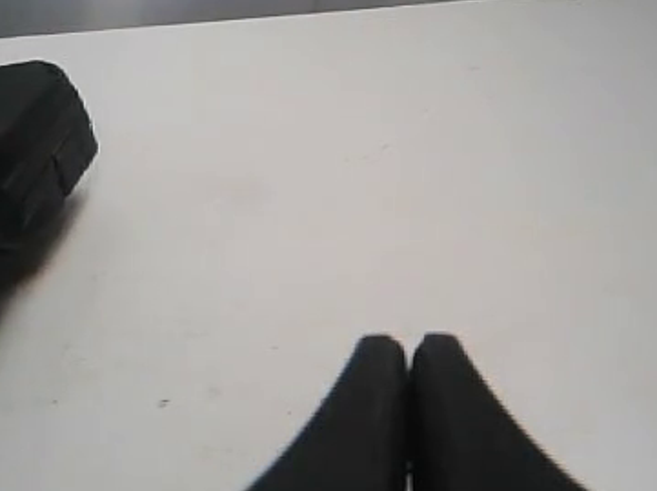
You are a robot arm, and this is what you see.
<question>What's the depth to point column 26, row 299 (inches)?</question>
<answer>16.9 inches</answer>
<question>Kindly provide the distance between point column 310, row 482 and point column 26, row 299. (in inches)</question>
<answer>14.7 inches</answer>
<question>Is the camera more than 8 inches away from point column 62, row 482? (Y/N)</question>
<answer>Y</answer>
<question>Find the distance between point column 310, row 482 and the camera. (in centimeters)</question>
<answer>8.1 centimeters</answer>
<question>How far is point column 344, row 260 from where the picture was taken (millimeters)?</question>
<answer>424 millimeters</answer>
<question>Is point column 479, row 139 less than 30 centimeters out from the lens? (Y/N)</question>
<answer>N</answer>
